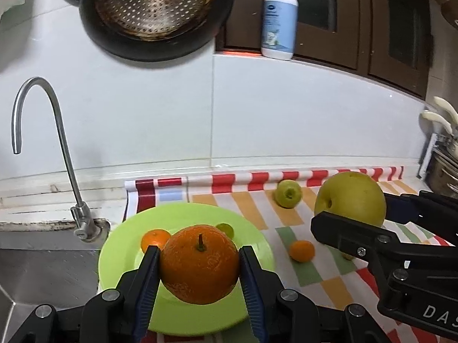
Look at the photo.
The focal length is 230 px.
I want the one farther from the camera, the large orange or the pan. Answer in JSON.
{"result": "pan"}
Across, is the large orange bigger than 7 centimeters? Answer in JSON.
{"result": false}
Can you tell how far the small tangerine is from the camera (centimeters)? Answer in JSON.
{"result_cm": 27.8}
What is the true 3D distance from the big yellow-green pear-like fruit seen at column 350, row 197 to the lime-green plate seen at column 186, row 320 (centimeters)? Answer in JSON.
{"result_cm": 18.7}
distance from the large orange seen at column 199, row 276 to the small tangerine seen at column 154, row 238 (centimeters)? Answer in JSON.
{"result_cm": 19.2}
